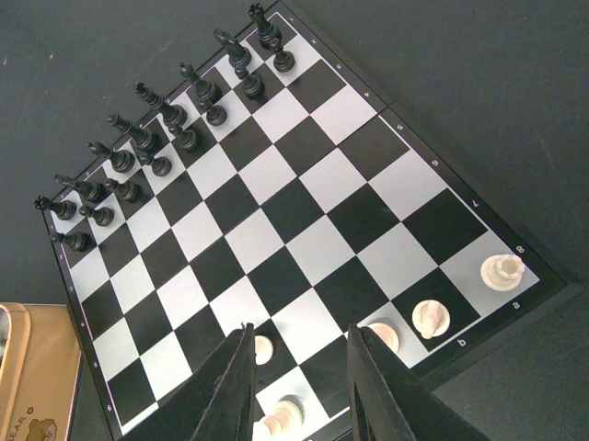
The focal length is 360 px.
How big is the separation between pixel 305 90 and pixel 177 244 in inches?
5.52

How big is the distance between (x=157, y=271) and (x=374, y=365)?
0.705 feet

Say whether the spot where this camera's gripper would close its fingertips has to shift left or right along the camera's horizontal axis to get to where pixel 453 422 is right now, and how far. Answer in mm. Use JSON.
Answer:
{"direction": "right", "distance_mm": 21}

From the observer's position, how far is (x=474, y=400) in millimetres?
182

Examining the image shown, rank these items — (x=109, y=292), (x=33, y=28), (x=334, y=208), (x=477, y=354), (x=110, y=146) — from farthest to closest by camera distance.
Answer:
1. (x=33, y=28)
2. (x=110, y=146)
3. (x=109, y=292)
4. (x=334, y=208)
5. (x=477, y=354)

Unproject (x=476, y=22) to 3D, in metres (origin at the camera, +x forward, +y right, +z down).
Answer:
(0.236, 0.123, -0.132)

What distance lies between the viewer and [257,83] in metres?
0.259

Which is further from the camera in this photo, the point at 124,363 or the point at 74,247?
the point at 74,247

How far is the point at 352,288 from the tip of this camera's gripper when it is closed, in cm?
11.2

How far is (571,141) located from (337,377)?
18.3 centimetres

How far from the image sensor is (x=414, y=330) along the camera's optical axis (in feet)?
0.611

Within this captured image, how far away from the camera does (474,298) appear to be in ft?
0.593

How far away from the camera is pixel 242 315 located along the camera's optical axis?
222mm

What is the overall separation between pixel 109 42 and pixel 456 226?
1.255 feet

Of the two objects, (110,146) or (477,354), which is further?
(110,146)

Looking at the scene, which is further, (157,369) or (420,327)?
(157,369)

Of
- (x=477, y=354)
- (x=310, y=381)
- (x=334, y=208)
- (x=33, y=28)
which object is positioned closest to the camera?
(x=477, y=354)

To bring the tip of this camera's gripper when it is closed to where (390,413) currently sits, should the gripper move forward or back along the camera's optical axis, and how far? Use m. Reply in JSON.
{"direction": "back", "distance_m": 0.039}

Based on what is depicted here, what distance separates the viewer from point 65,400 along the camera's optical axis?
0.262 metres

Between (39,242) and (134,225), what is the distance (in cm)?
12.9

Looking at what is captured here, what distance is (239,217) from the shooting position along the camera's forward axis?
0.791ft

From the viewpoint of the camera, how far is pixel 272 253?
0.226 m

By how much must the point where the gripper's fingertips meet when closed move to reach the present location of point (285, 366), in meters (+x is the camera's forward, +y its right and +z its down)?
(0.109, -0.006, 0.049)

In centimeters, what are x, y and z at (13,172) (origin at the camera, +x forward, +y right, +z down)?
(37.2, -29.0, -5.2)

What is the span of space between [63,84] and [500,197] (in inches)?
16.85

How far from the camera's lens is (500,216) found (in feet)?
0.610

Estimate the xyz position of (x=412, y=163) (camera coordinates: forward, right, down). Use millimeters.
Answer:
(210, 71, -34)
